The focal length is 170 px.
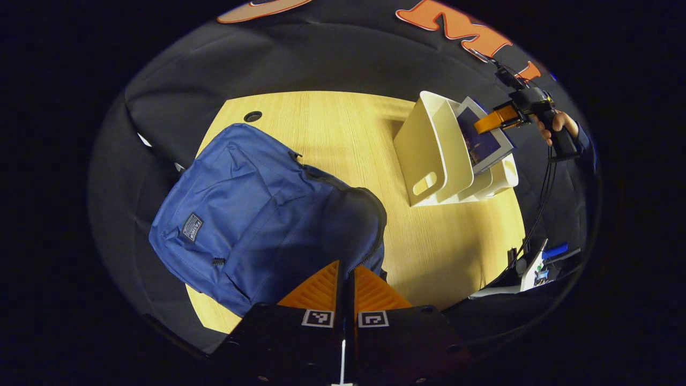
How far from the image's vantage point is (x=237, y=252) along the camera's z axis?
8.36 inches

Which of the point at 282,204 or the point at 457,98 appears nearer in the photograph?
the point at 282,204

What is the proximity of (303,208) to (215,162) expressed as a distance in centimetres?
19.3

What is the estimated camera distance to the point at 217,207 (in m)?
0.23

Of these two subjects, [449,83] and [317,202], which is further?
[449,83]

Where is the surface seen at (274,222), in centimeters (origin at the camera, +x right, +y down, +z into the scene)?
(-10.4, 4.6, 23.8)

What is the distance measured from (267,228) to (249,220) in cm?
3.9

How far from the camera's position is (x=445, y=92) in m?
0.39

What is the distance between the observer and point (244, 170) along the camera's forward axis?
251 mm

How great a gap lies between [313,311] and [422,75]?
0.61 meters

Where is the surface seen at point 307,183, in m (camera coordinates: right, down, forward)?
(-0.055, -0.021, 0.255)

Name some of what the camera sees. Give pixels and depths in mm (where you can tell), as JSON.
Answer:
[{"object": "wooden table", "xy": [332, 123]}, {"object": "blue schoolbag", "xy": [252, 214], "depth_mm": 245}, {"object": "bookshelf", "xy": [429, 155]}, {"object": "book", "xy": [482, 148]}]

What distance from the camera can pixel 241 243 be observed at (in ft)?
0.72

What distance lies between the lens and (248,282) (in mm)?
194

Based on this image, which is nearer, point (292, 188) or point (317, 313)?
point (317, 313)

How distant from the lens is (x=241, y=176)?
0.25 m

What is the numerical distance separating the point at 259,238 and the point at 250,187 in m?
0.09

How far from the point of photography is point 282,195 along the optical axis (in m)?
0.26
